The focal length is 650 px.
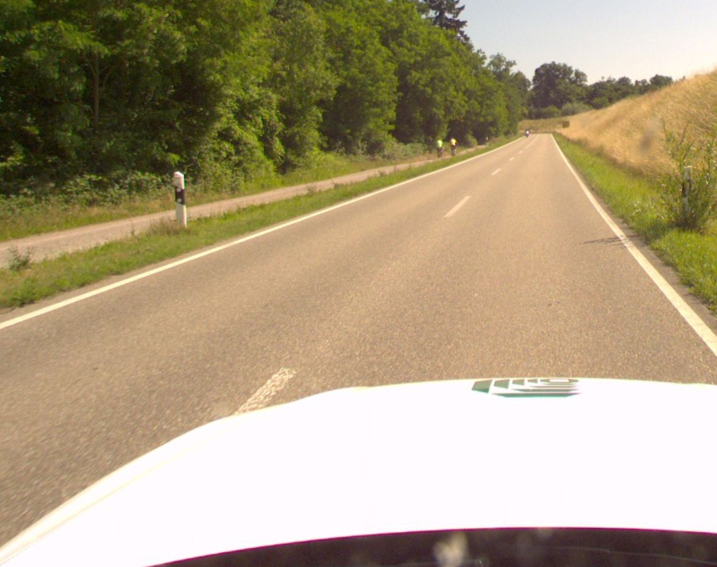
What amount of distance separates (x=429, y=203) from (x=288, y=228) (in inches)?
158

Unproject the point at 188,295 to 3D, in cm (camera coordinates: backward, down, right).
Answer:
(-709, 6, -155)

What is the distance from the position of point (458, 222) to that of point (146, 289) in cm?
541

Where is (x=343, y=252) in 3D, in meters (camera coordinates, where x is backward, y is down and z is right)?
(-9.09, -0.42, -0.13)

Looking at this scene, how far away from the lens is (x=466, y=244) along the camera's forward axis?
911cm

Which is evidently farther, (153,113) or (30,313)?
(153,113)

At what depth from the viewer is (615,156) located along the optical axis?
24.9 metres

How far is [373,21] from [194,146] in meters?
31.4

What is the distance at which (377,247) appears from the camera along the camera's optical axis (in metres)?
9.22

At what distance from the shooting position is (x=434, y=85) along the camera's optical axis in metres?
50.2

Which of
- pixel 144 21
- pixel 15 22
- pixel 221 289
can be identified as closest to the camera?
pixel 221 289

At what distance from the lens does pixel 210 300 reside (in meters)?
6.96

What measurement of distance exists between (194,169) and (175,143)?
1625 millimetres

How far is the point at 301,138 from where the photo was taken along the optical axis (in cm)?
3140

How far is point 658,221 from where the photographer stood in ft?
29.3

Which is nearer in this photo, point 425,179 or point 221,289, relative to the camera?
point 221,289

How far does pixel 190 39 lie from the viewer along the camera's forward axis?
17.7 metres

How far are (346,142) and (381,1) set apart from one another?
50.7ft

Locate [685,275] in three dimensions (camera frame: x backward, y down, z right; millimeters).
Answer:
(-6160, -2, 3257)

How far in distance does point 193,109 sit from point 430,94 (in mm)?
33707

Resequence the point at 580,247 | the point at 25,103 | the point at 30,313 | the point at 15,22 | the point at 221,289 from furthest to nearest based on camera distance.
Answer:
the point at 25,103, the point at 15,22, the point at 580,247, the point at 221,289, the point at 30,313

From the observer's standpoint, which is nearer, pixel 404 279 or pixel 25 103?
pixel 404 279

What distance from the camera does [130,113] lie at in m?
20.7
